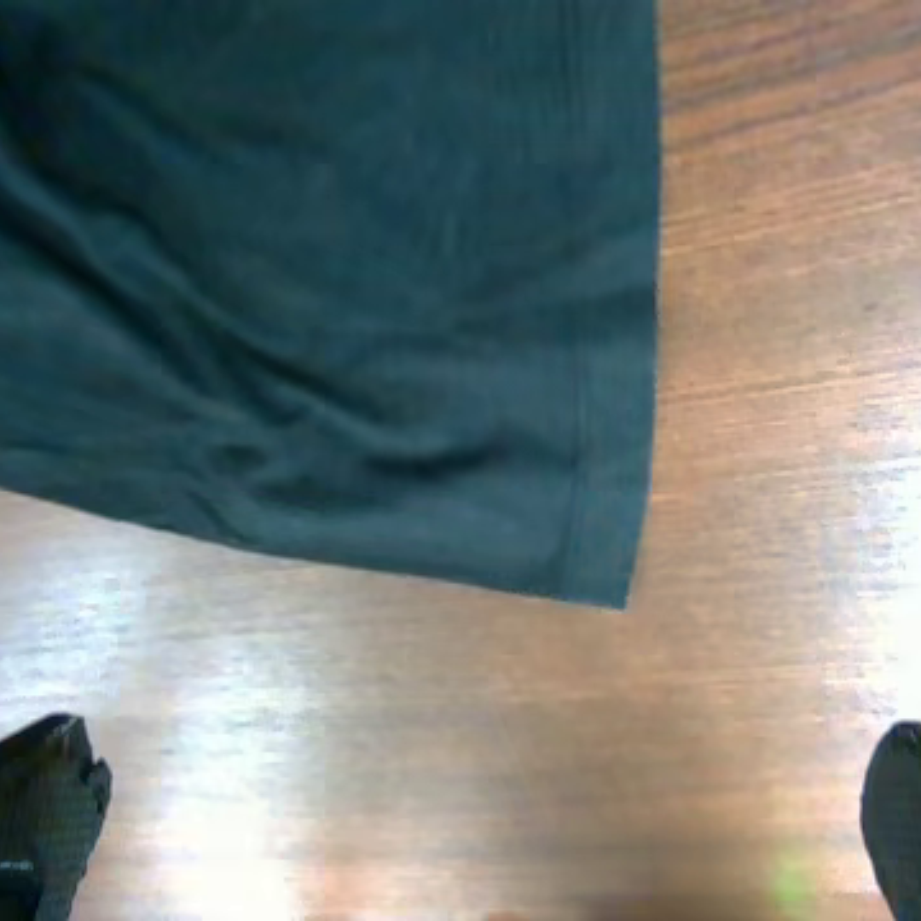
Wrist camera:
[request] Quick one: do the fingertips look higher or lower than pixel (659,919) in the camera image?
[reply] higher
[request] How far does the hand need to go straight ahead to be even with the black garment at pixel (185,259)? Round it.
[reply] 20 centimetres
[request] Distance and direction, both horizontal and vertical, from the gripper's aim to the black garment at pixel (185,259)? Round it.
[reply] 10 centimetres left, 2 centimetres up
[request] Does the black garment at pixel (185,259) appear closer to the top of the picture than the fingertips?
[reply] yes
